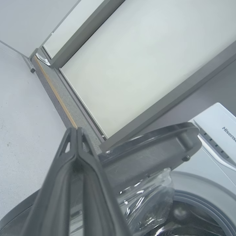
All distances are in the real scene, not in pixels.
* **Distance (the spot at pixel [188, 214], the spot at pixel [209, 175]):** 14.1 cm
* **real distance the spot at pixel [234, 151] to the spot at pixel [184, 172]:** 14.4 cm
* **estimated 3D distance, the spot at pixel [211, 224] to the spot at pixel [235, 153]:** 21.7 cm
